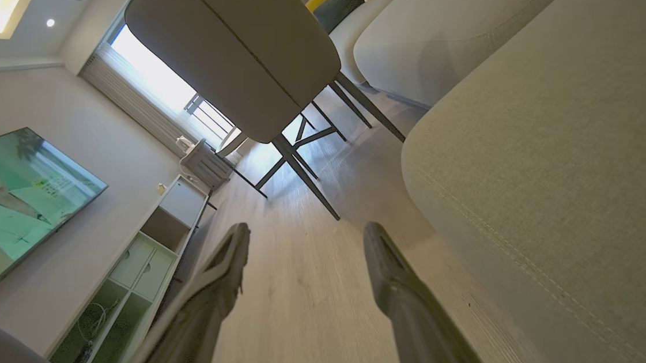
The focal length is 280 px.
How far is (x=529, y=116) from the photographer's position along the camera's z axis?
0.308 m

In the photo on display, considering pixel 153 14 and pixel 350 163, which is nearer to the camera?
pixel 153 14

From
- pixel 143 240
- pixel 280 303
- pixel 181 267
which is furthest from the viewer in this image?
pixel 181 267

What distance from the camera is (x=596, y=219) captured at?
218 mm

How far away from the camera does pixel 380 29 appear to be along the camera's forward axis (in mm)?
1156

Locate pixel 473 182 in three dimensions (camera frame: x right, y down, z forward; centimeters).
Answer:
(16.9, 0.2, 32.9)

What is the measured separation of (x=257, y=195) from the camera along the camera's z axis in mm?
2134

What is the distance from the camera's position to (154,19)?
71.3cm

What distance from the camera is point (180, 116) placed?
3.539 metres

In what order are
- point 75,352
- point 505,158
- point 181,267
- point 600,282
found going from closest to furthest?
point 600,282
point 505,158
point 75,352
point 181,267

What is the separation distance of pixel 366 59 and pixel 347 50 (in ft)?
1.252

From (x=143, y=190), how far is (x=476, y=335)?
2993 millimetres

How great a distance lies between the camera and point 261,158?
284.5 cm

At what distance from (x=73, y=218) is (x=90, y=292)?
0.842 meters

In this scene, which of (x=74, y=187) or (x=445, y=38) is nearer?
(x=445, y=38)

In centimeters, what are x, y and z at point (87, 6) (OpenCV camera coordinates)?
(-274.7, -205.7, 302.7)

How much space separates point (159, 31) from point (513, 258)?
2.980 ft

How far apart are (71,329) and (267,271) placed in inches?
45.62

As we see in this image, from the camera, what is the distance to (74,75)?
3133mm

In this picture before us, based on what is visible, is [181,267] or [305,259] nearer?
[305,259]

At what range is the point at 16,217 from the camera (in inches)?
62.28

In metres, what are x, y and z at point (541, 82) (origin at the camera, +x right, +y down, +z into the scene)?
(0.242, -0.110, 0.323)

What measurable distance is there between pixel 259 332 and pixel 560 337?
981 millimetres
